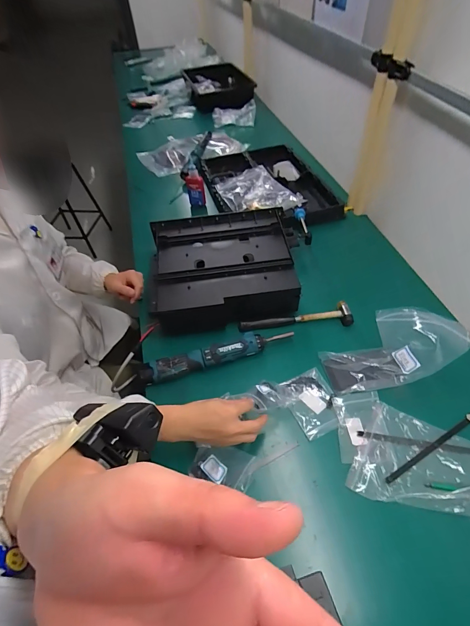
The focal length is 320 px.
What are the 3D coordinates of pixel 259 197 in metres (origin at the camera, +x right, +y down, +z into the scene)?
(0.078, -0.356, 1.055)

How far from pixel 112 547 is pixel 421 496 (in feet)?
1.728

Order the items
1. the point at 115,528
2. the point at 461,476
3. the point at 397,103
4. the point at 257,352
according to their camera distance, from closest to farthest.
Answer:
the point at 115,528 → the point at 461,476 → the point at 257,352 → the point at 397,103

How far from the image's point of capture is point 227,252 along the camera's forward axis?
0.778 m

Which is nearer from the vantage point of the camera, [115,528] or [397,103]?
[115,528]

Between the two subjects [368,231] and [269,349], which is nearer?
[269,349]

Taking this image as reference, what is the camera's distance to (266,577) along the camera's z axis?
0.413 feet

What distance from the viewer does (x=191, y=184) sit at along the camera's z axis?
104.8 cm

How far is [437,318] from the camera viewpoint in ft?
1.783

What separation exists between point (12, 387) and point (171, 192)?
1047mm

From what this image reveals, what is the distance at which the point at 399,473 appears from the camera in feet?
1.674

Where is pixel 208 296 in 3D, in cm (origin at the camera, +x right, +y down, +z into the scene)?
(-5.6, -3.2, 68.9)

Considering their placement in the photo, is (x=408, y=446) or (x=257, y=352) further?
(x=257, y=352)

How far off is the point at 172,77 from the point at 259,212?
180.6 centimetres

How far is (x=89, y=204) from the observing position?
2.561 m

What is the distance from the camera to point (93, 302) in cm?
101.2

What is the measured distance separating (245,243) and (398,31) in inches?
22.99

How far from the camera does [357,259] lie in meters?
0.877

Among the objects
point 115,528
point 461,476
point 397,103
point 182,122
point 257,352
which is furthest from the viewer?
point 182,122

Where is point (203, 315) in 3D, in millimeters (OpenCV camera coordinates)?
(-66, 7, 692)

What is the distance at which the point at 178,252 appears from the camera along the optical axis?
0.795m

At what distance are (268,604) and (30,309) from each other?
696mm

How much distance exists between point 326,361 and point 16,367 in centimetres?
52.7
